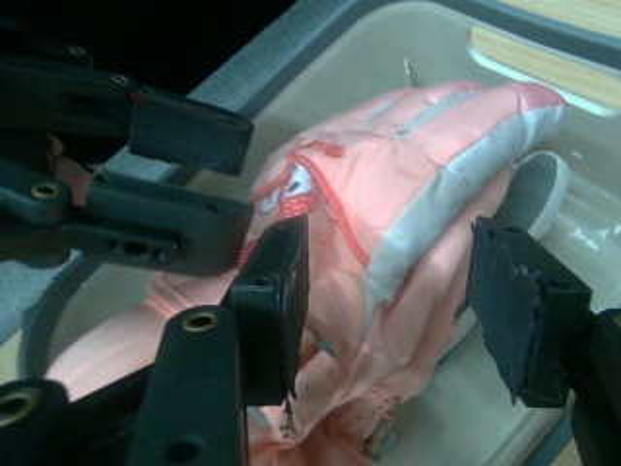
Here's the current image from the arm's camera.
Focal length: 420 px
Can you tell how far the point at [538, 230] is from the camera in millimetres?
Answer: About 173 millimeters.
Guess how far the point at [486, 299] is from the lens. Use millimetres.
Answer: It's 89 millimeters away.
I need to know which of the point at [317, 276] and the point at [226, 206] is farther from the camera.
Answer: That would be the point at [317, 276].
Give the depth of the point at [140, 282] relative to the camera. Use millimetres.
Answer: Roughly 235 millimeters.
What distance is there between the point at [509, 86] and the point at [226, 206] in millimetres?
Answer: Roughly 108 millimeters.
